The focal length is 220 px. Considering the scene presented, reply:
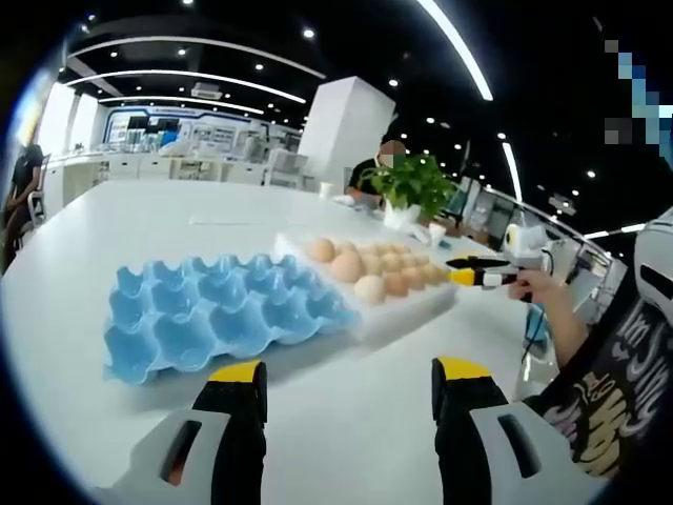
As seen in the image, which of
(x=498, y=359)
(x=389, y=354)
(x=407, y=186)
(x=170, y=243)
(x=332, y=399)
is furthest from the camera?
(x=407, y=186)

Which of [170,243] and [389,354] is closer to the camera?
[389,354]

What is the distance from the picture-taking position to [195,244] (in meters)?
0.314

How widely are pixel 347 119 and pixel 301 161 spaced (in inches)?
39.91

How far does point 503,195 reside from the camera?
4424 millimetres

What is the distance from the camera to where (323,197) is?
3.909 ft

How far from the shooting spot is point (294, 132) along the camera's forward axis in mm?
5469

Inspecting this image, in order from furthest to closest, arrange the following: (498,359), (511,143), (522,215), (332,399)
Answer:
1. (522,215)
2. (511,143)
3. (498,359)
4. (332,399)

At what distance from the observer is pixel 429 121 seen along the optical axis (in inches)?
147.18

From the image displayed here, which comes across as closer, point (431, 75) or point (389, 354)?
point (389, 354)

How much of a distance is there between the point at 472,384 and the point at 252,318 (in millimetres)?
169

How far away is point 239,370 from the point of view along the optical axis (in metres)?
0.089

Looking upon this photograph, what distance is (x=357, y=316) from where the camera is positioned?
22.8cm

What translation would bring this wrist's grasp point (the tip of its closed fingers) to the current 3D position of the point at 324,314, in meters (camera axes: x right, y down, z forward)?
(-0.018, 0.006, 0.095)

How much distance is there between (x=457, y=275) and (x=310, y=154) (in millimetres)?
3629

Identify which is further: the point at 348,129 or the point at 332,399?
the point at 348,129

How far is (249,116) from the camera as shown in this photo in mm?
5315

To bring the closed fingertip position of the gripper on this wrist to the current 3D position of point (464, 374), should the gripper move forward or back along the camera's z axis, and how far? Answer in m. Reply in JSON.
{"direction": "back", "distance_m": 0.044}

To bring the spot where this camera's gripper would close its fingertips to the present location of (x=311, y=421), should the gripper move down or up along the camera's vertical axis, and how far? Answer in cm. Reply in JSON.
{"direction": "down", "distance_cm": 7.0}

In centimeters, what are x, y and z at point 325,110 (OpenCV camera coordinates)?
(-32.4, -249.4, 319.7)

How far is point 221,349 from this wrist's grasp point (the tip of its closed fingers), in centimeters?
8.4

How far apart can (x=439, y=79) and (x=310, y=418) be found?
3821 millimetres

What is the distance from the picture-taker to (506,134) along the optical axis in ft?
9.117

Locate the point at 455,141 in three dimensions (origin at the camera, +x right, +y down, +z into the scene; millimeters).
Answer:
(2517, -2630, 4100)

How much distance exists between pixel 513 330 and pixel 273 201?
0.819m

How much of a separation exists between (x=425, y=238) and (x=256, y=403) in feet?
2.829

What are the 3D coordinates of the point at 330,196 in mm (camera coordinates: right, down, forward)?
(-77, -342, 1209)
